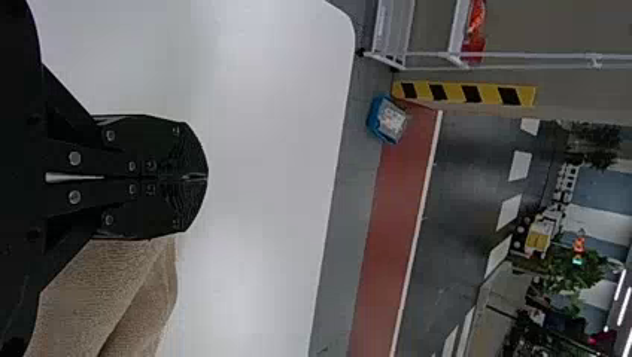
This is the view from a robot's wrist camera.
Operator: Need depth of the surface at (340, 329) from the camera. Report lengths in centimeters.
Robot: 224.8 cm
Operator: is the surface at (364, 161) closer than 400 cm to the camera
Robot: Yes
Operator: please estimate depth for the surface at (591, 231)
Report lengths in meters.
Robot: 11.437 m
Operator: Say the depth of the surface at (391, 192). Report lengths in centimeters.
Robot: 238.9 cm
